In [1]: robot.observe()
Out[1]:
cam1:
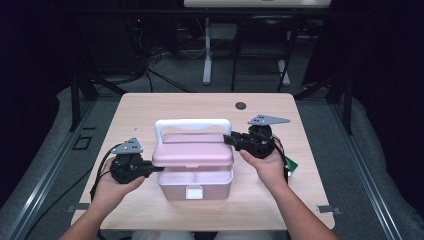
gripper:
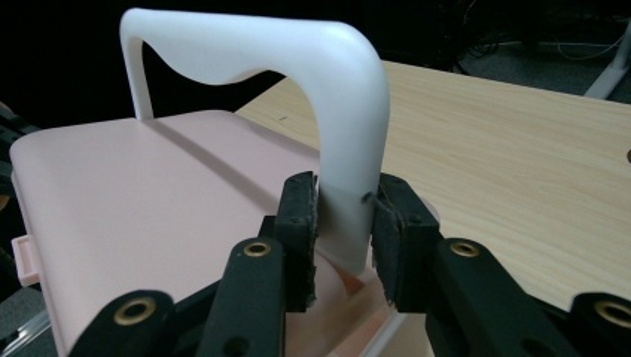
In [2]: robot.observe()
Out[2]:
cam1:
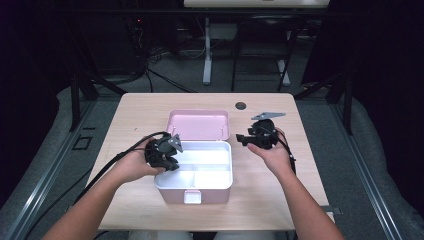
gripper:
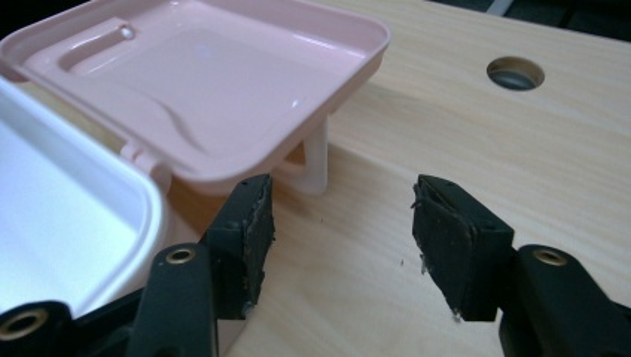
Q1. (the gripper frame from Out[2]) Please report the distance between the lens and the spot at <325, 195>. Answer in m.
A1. 0.255 m

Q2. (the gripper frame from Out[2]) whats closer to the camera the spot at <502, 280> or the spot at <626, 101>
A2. the spot at <502, 280>

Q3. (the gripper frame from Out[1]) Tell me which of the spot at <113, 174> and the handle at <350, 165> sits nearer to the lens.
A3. the handle at <350, 165>

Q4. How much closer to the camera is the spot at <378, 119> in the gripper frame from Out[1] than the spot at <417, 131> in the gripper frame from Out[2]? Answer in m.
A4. 0.199 m

